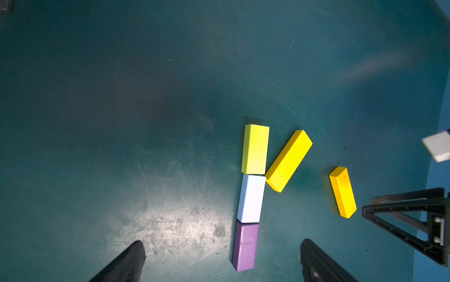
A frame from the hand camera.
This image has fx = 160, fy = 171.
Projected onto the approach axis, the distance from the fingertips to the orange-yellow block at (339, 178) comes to 15.7 centimeters.
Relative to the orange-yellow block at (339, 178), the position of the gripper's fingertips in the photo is lower.
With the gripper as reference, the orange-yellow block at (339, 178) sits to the right.
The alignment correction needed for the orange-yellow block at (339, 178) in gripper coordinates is 20.2 centimeters right and 7.7 centimeters down.
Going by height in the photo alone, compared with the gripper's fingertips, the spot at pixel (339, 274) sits lower.
